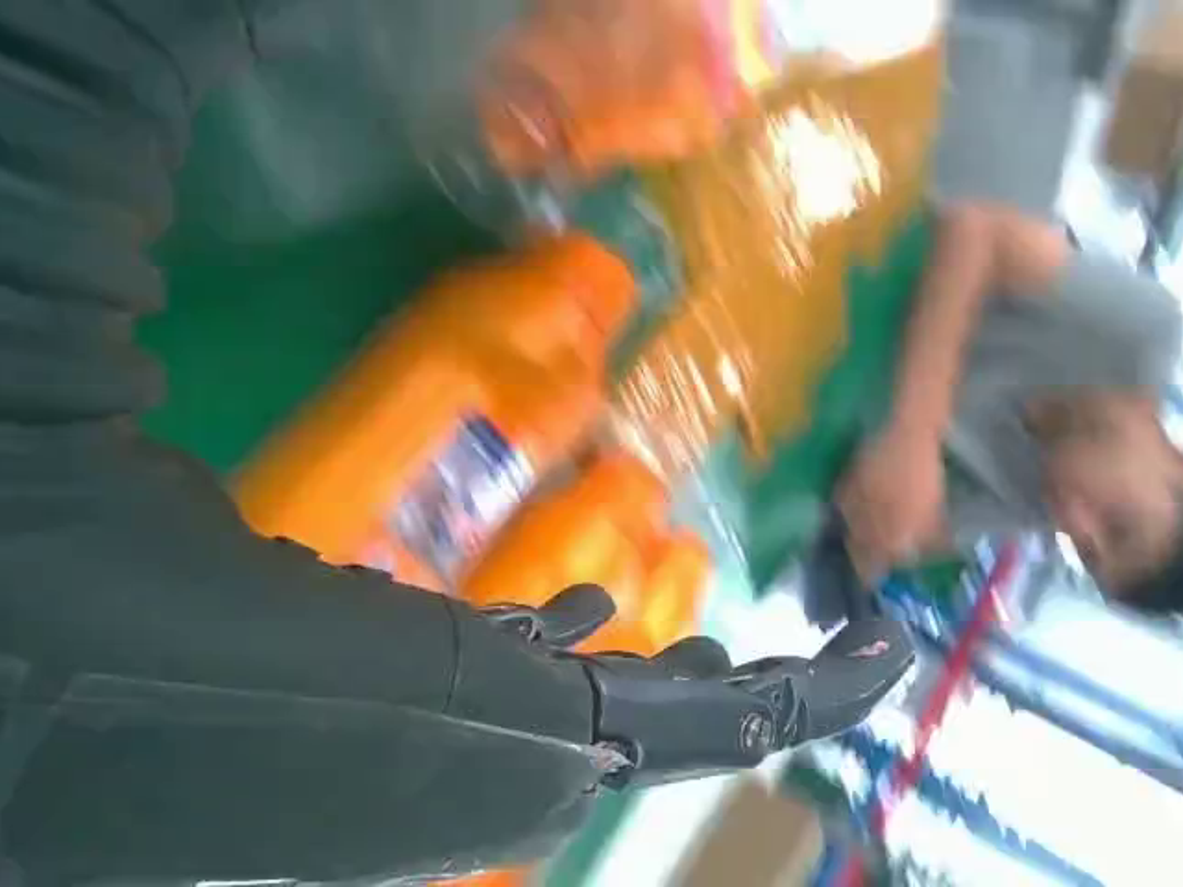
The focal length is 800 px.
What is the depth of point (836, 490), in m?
0.889
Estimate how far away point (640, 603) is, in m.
0.419
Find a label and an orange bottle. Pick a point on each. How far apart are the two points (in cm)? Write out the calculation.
Label: pixel (461, 503), depth ~ 27.1 cm
Orange bottle: pixel (394, 475), depth ~ 24.5 cm
Gap in the image plane ~ 1.6 cm
Depth gap = 27.1 - 24.5 = 2.6 cm
Distance = sqrt(gap in the image plane**2 + depth gap**2) = sqrt(1.6**2 + 2.6**2) = 3.1 cm
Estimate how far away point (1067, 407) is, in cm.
87.3
